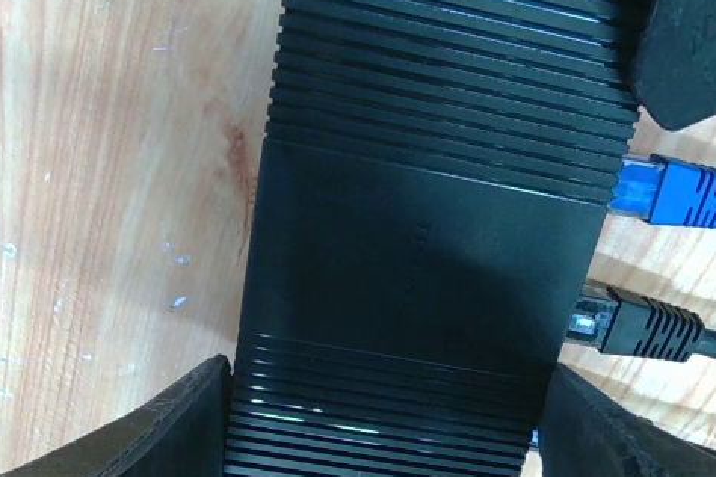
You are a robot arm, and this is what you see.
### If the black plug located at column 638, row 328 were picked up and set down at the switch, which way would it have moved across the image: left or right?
Left

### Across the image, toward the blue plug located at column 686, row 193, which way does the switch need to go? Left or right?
Right

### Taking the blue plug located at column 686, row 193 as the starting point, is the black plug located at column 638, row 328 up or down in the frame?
Down

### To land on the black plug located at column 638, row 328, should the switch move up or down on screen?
Down

